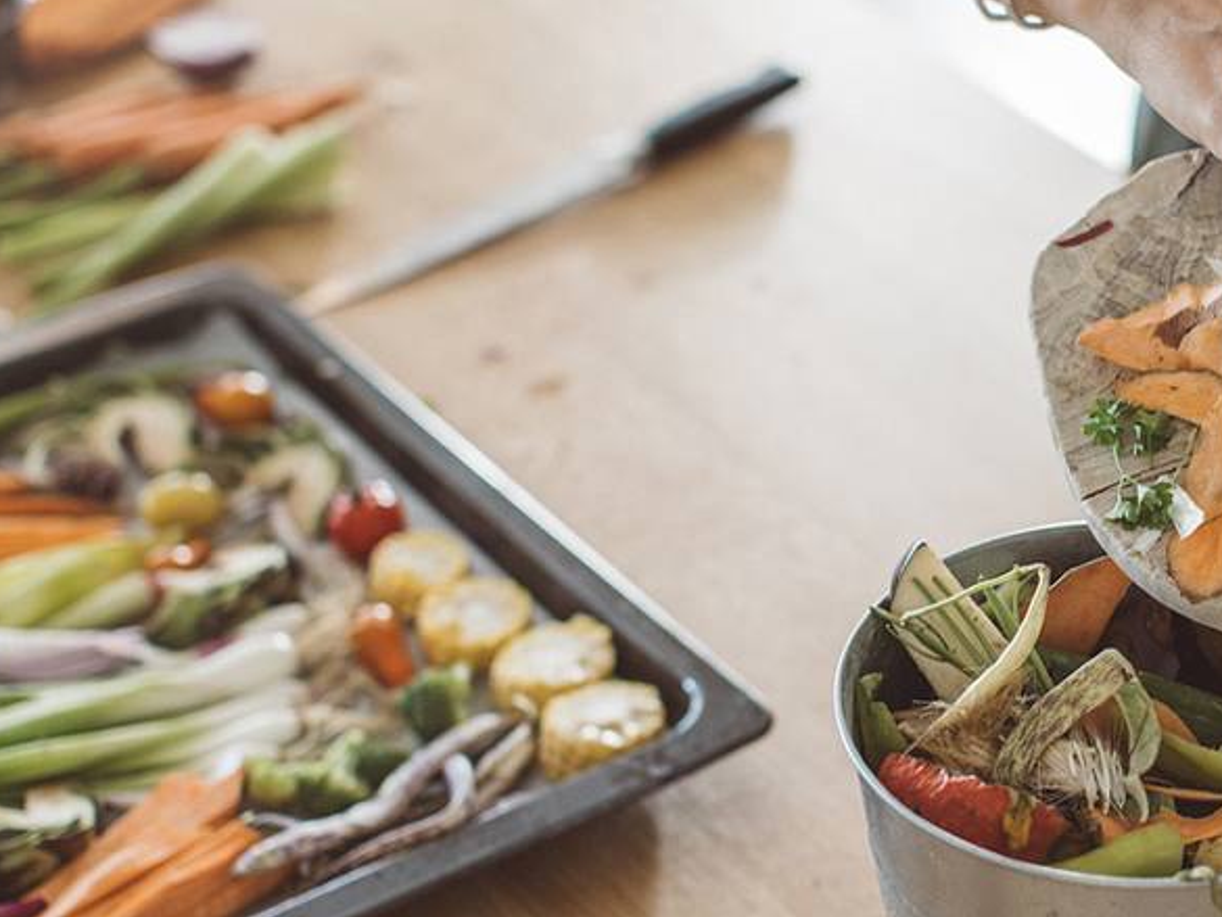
I want to know how far the green onion at <113, 700> is from the camera.
1.40 metres from the camera.
Can you tell how much farther the camera is from the chef's knife at <554, 189> than from the spot at pixel <1218, 773>?
The gap is 0.62 metres.
From this vantage point, how far off is the spot at pixel <155, 366>?
1.62 metres, roughly.
Identify whichever of the spot at pixel <1112, 429> and the spot at pixel <654, 335> lies farther from the camera.
It's the spot at pixel <654, 335>.
Estimate, in the real 3D scene, the distance from the chef's knife at <554, 189> to the spot at pixel <1218, 773>.
Looks like 0.72 metres.
